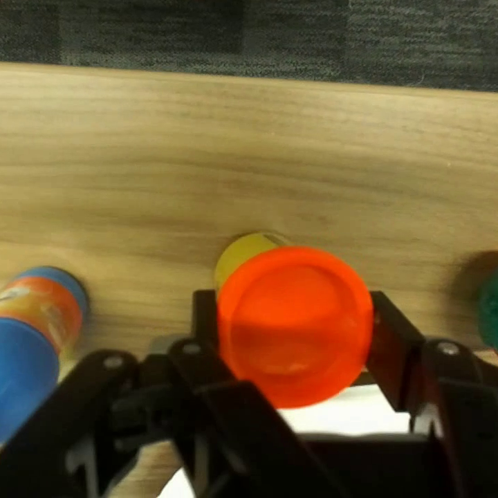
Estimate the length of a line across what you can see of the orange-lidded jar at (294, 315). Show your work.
Real size ~ 5.0 cm
Opposite edges: (289, 245), (302, 407)
Apparent size = sqrt((302 - 289)**2 + (407 - 245)**2) = 163 px
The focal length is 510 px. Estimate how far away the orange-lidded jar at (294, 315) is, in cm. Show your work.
Distance from the camera = focal length * real size / apparent size = 510 * 5.0 / 163 = 15.6 cm
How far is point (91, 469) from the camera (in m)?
0.097
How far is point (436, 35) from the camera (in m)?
1.223
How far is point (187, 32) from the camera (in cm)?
119.9
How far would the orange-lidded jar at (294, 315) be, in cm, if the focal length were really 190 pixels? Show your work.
Distance from the camera = focal length * real size / apparent size = 190 * 5.0 / 163 = 5.8 cm
